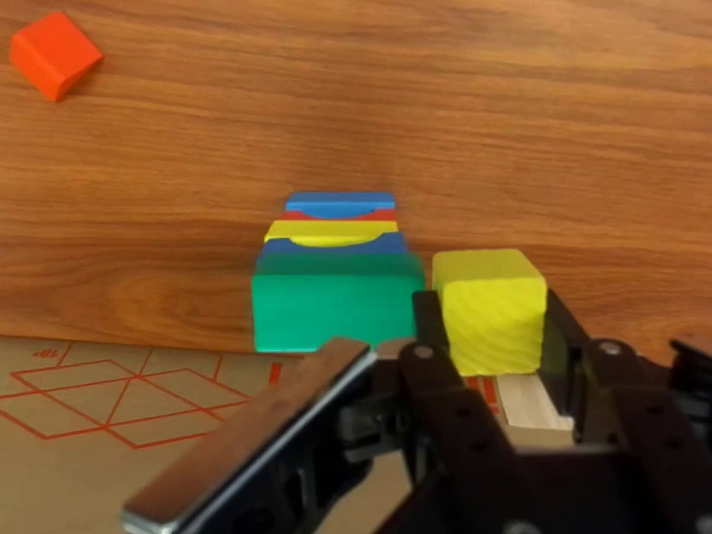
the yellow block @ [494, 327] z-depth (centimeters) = 15.6
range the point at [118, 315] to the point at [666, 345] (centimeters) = 36.4
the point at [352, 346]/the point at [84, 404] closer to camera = point at [352, 346]
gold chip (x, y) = gold chip not visible
